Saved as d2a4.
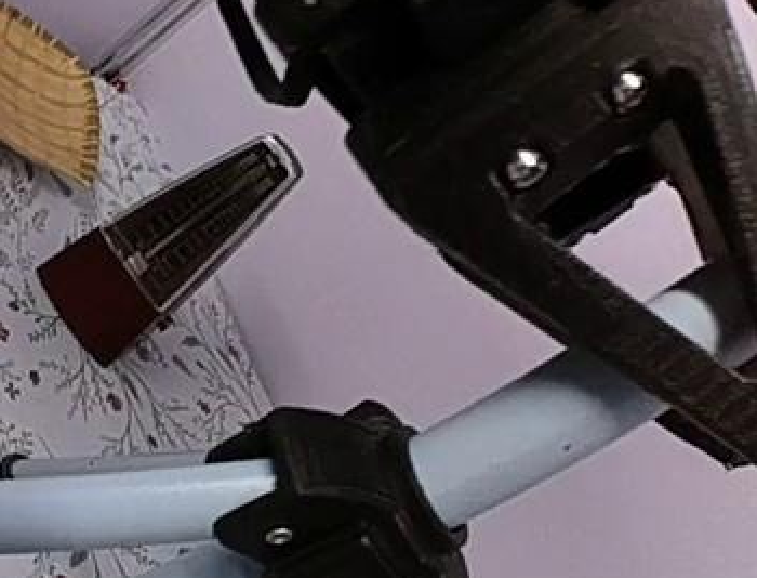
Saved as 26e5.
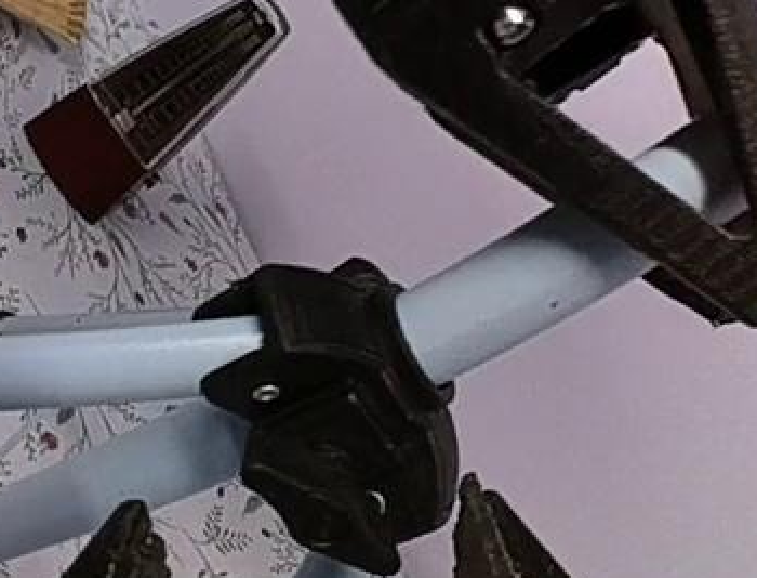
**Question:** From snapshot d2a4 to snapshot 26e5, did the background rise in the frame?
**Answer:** Yes.

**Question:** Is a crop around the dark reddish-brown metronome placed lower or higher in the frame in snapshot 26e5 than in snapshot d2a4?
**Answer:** Higher.

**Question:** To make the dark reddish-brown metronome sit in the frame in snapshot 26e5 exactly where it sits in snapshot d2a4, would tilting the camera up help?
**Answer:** Yes.

